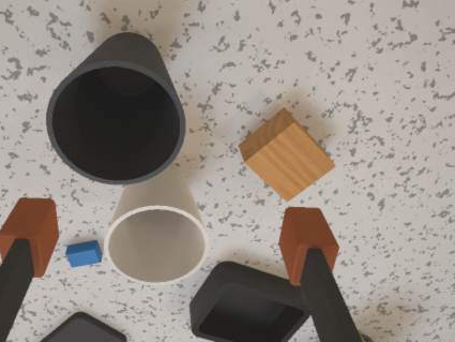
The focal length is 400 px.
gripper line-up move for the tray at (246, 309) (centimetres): right 7.3; down 27.2
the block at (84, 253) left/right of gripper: left
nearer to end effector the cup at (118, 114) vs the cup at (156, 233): cup at (118, 114)
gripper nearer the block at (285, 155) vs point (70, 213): block at (285, 155)
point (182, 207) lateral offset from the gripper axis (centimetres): right 0.4
